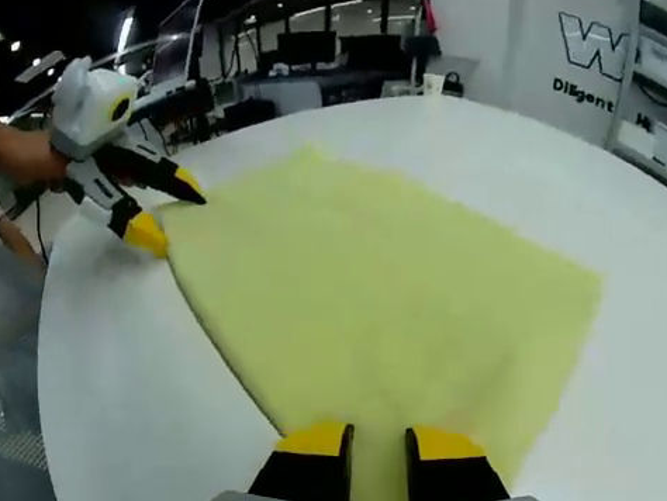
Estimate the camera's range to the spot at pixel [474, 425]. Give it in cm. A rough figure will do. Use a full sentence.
The spot at pixel [474, 425] appears at a camera distance of 10 centimetres.

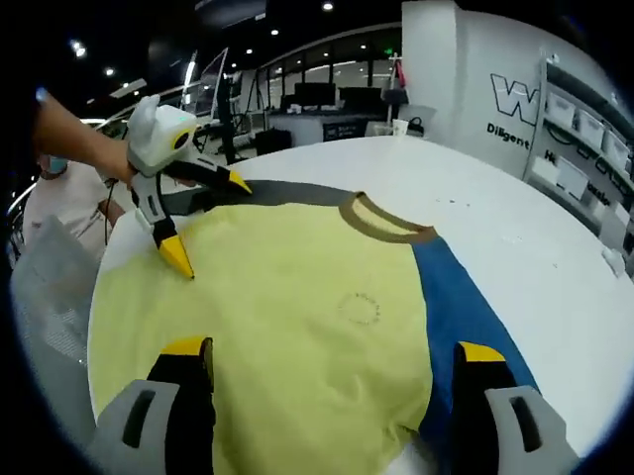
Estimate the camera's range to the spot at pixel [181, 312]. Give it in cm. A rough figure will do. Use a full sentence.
The spot at pixel [181, 312] appears at a camera distance of 15 centimetres.

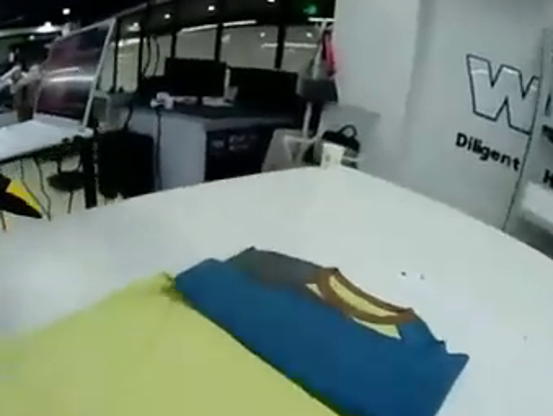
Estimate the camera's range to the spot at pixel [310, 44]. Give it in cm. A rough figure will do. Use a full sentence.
The spot at pixel [310, 44] appears at a camera distance of 339 centimetres.

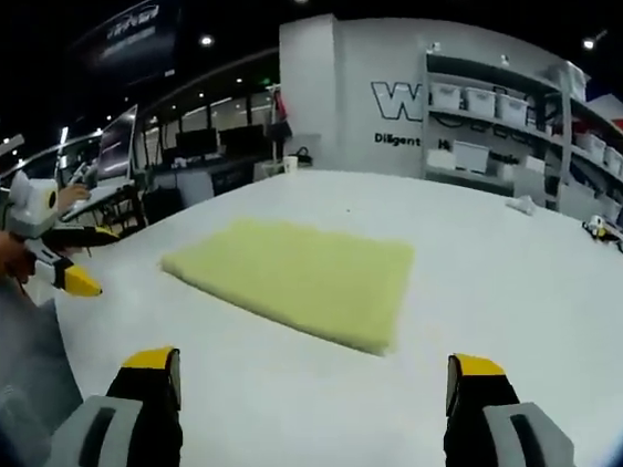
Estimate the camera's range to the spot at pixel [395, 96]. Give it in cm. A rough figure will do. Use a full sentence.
The spot at pixel [395, 96] appears at a camera distance of 217 centimetres.

